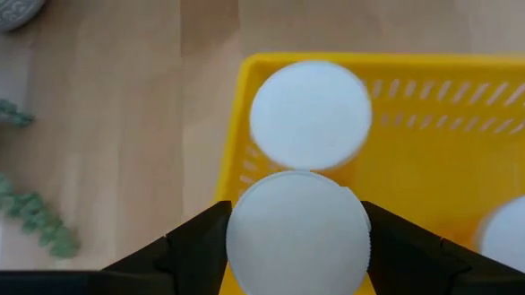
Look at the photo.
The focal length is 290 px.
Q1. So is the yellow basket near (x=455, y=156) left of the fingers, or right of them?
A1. right

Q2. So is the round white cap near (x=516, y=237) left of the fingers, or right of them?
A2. right

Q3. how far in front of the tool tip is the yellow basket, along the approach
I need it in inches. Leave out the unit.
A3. 1.9

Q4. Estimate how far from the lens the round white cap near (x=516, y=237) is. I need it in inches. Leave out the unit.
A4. 3.1

